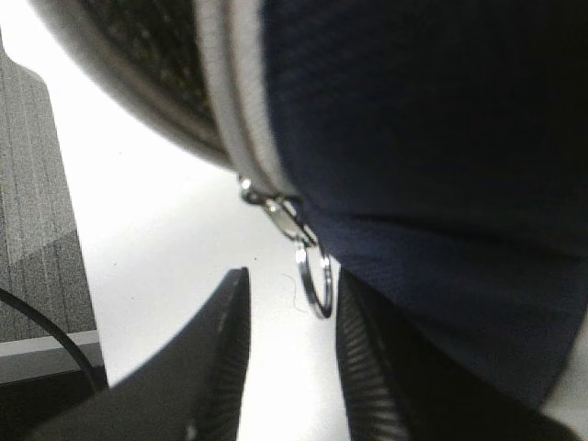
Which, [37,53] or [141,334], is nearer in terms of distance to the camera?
[141,334]

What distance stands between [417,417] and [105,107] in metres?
0.246

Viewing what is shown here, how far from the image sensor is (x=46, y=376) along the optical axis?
465 millimetres

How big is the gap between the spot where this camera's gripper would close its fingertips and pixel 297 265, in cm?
6.2

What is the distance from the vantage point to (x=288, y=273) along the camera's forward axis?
184 millimetres

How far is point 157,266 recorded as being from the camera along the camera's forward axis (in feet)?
0.660

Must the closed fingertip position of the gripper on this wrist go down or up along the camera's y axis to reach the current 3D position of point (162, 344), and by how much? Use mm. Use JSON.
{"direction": "down", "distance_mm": 32}

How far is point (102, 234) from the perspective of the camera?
0.217 metres

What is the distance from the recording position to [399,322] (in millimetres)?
89

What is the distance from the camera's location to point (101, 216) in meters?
0.222

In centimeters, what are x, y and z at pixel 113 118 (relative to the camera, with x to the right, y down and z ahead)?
(-10.1, -4.7, 25.0)

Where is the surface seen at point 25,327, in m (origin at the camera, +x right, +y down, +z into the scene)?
(-0.642, 0.294, 1.078)

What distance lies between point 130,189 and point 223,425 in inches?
6.51

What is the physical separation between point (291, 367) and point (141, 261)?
85mm

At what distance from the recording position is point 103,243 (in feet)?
0.704

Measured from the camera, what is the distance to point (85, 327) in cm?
105.1

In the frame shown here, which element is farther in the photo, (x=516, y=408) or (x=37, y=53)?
(x=37, y=53)

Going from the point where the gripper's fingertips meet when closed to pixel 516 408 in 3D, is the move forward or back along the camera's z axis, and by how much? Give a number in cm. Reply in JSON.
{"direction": "back", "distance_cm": 5.9}

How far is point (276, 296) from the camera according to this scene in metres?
0.181

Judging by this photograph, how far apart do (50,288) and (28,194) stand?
32.1 centimetres

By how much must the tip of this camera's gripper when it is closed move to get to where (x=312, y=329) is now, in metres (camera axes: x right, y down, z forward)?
(0.007, 0.022, 0.050)

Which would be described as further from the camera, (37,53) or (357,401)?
(37,53)

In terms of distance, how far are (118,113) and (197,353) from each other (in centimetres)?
20.4

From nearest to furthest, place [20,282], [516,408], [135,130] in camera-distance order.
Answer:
[516,408], [135,130], [20,282]

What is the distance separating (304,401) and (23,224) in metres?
1.302

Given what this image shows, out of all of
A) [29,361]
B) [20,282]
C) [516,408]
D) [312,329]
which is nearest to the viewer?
[516,408]

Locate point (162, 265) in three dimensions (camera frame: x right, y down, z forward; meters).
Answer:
(-0.059, 0.028, 0.201)
